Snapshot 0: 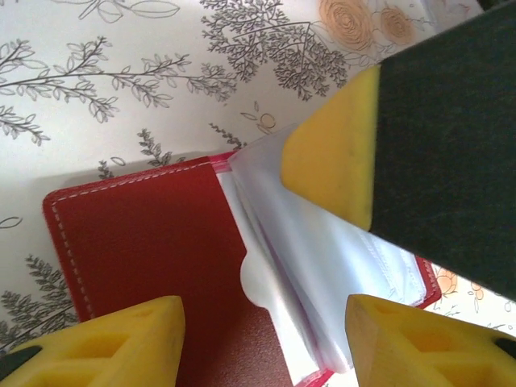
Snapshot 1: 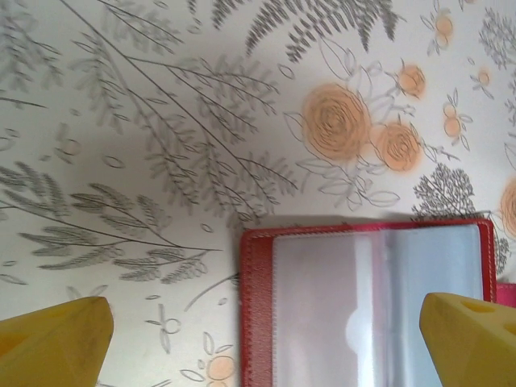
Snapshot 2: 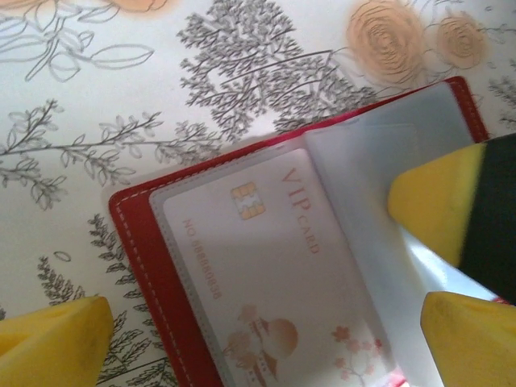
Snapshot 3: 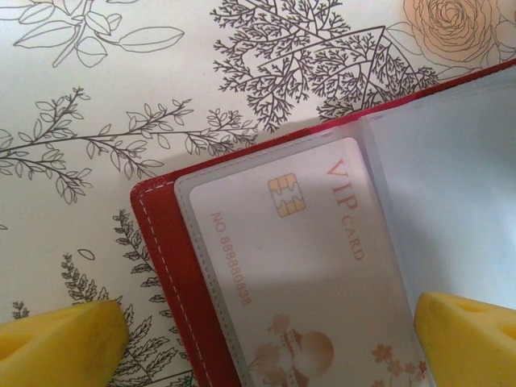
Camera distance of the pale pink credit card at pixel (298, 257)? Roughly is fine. 91 mm
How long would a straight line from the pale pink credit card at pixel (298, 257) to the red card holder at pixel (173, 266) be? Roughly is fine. 36 mm
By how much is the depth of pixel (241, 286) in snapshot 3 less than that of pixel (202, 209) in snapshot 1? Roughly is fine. 51 mm
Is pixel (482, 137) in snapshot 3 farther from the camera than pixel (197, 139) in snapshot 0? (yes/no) No
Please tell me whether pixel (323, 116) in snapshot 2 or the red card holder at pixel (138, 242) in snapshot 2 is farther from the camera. Pixel (323, 116) in snapshot 2
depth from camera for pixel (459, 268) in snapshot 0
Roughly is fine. 55 mm
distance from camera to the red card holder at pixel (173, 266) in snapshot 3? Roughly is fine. 89 mm
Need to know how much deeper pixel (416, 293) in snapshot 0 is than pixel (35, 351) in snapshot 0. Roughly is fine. 101 mm
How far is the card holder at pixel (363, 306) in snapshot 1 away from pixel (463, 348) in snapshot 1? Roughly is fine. 91 mm
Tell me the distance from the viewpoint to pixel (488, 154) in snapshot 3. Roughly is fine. 106 mm
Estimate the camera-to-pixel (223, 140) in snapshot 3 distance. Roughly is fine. 101 mm
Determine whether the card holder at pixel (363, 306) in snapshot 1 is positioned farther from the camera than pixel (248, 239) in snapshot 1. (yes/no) Yes
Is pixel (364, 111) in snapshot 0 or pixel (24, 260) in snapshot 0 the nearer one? Pixel (364, 111) in snapshot 0
